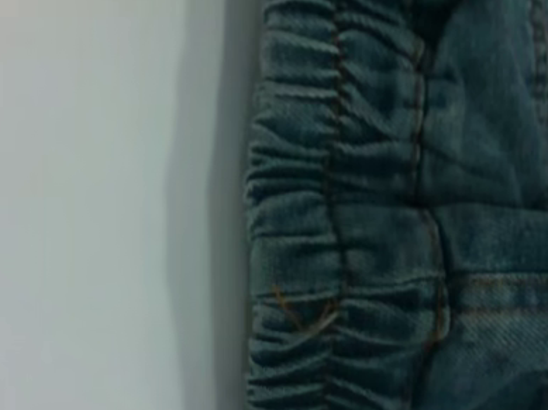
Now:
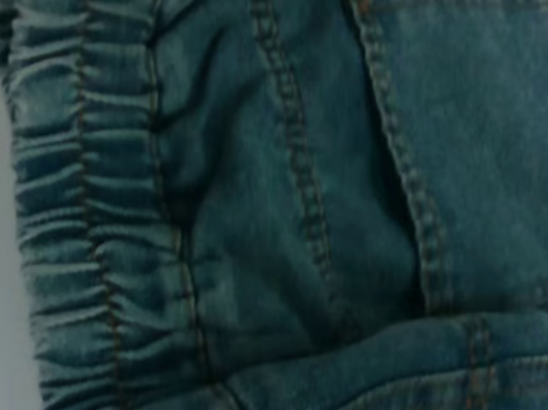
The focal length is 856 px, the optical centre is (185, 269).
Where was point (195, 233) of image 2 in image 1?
[440, 45]
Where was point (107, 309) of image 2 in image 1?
[336, 95]
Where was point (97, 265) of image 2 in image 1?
[337, 50]
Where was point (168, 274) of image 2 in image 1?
[403, 79]
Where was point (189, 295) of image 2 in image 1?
[419, 106]
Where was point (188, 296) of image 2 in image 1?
[417, 107]
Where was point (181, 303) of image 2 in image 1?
[409, 112]
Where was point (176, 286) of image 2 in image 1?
[409, 94]
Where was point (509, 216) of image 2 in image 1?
out of view
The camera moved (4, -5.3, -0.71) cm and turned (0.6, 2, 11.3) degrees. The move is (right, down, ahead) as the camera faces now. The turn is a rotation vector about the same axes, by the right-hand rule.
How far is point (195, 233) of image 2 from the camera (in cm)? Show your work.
Match in image 1: (440, 45)
Lens distortion: small
Without the rotation = (440, 45) rotated by (-0.6, -2, -11.3) degrees = (360, 14)
Parallax in y = 14 − 233 = -219 px
Pixels from centre = 14 − 269 = -255 px
Depth = (focal length × move down − pixels from centre × move ahead) ÷ parallax = (856 × (-5.3) − (-255) × (-0.71)) ÷ (-219) = (-4536.8 − 181.05) ÷ (-219) = -4717.85 ÷ (-219) = 21.5 cm
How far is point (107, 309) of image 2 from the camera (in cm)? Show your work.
Match in image 1: (336, 95)
Lens distortion: small
Without the rotation = (336, 95) rotated by (-0.6, -2, -11.3) degrees = (269, 82)
Parallax in y = 82 − 309 = -227 px
Pixels from centre = 82 − 269 = -187 px
Depth = (focal length × move down − pixels from centre × move ahead) ÷ parallax = (856 × (-5.3) − (-187) × (-0.71)) ÷ (-227) = (-4536.8 − 132.77) ÷ (-227) = -4669.57 ÷ (-227) = 20.6 cm
